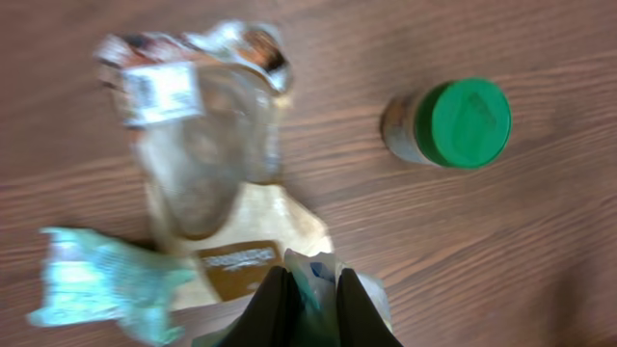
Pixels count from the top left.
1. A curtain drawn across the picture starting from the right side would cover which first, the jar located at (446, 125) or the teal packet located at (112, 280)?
The jar
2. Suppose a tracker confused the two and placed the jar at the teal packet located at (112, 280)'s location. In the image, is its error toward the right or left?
Left
